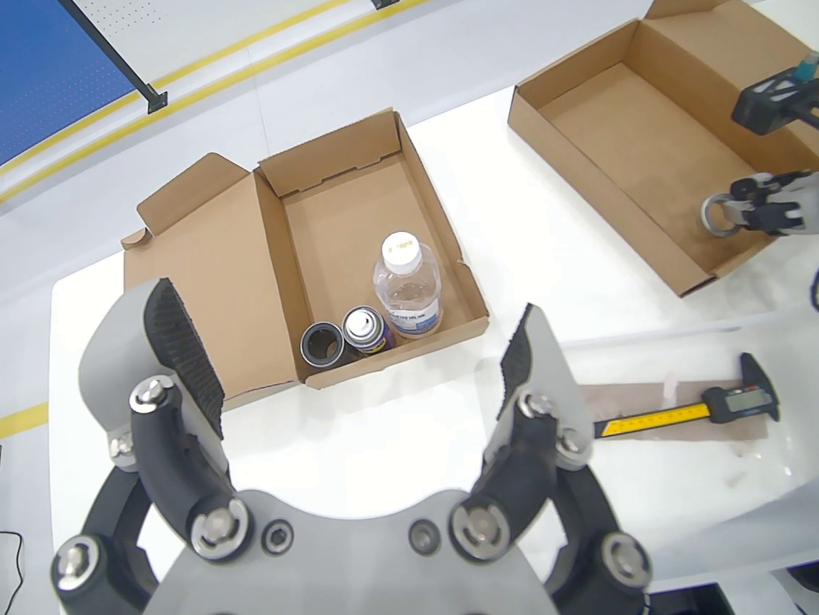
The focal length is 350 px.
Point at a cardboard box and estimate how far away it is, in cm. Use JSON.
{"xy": [630, 116], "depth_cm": 46.0}
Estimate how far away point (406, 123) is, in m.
1.57
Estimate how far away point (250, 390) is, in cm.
39.7
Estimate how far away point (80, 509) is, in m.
0.46
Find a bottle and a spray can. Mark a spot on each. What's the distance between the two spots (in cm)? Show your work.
Bottle: pixel (408, 283), depth ~ 29.2 cm
Spray can: pixel (367, 331), depth ~ 34.0 cm
Offset in the image plane ~ 5.6 cm
Depth offset = 34.0 - 29.2 = 4.8 cm
Distance = sqrt(offset in the image plane**2 + depth offset**2) = sqrt(5.6**2 + 4.8**2) = 7.4 cm
